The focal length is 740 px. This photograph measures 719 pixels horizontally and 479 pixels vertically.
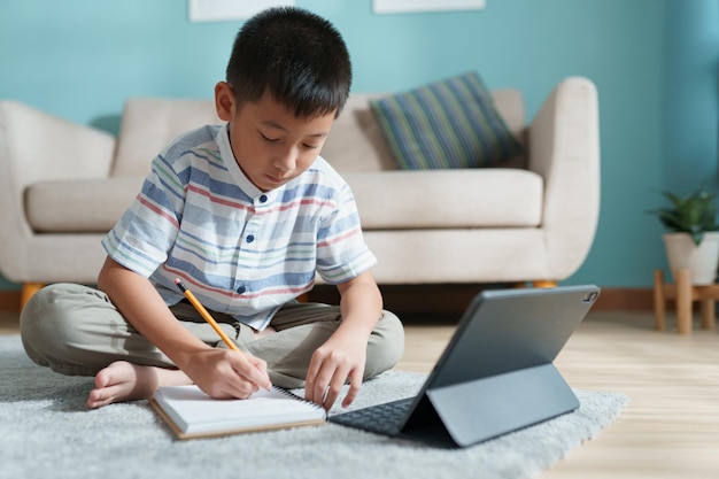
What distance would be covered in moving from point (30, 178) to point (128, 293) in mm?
1271

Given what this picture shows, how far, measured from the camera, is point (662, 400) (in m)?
0.97

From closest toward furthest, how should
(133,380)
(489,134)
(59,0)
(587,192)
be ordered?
1. (133,380)
2. (587,192)
3. (489,134)
4. (59,0)

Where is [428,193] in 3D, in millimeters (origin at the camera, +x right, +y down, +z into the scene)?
(171, -113, 1829)

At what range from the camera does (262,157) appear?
87 cm

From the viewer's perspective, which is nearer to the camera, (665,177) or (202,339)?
(202,339)

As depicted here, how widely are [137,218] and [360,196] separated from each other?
0.95m

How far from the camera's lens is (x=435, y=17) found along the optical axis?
2482 mm

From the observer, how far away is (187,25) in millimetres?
2566

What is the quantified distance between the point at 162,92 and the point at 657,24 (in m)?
1.66

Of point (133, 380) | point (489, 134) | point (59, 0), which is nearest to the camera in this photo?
point (133, 380)

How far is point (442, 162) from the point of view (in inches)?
84.6

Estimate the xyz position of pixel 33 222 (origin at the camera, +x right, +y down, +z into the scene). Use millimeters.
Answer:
(-840, -44, 1919)

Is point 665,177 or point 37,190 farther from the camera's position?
point 665,177

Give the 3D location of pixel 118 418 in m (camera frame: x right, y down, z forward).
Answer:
(-0.26, 0.19, 0.80)

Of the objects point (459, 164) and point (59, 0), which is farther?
point (59, 0)

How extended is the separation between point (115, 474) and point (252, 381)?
0.60ft

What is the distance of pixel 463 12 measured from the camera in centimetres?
248

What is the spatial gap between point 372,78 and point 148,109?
0.75 m

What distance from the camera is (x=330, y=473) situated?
0.60 metres

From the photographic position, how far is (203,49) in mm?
2566

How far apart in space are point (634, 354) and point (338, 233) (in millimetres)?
722

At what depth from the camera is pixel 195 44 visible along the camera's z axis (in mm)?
2568
